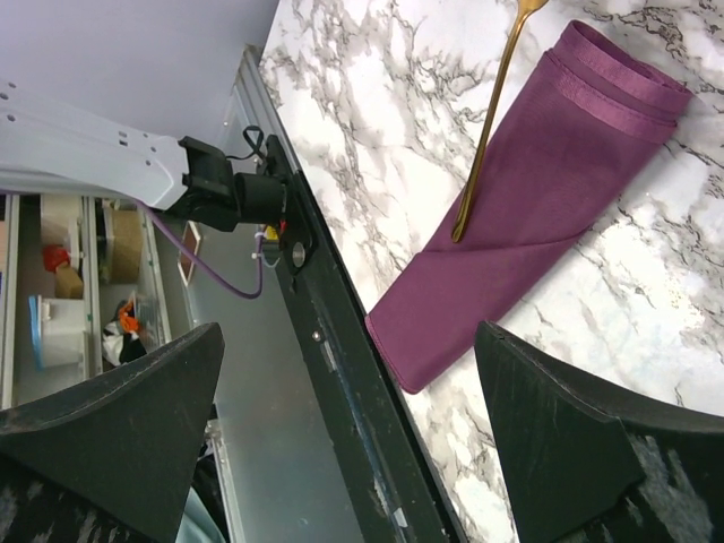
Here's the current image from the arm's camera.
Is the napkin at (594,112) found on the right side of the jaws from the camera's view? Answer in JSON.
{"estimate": true}

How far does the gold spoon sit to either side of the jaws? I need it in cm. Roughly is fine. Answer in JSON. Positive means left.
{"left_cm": -8}

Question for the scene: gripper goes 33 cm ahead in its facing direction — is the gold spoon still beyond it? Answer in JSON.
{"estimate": false}

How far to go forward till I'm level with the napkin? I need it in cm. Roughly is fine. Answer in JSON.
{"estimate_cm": 12}

